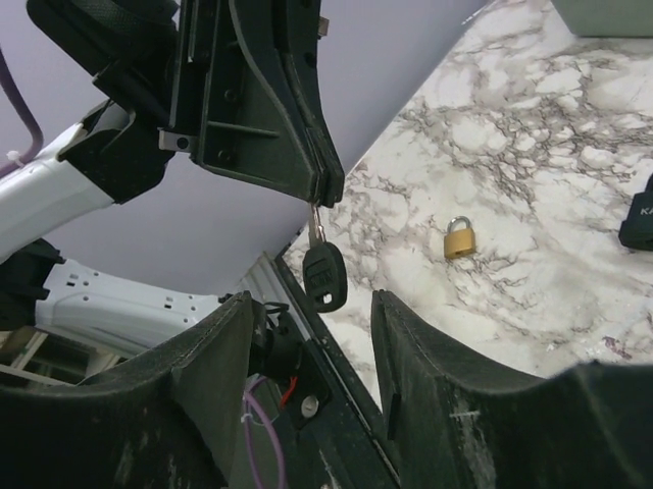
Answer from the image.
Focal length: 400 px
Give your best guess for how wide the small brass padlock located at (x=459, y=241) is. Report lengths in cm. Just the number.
3.6
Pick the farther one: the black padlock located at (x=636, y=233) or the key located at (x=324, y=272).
black padlock
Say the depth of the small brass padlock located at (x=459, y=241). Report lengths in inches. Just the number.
18.9
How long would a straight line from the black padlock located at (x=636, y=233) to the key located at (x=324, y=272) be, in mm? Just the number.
317
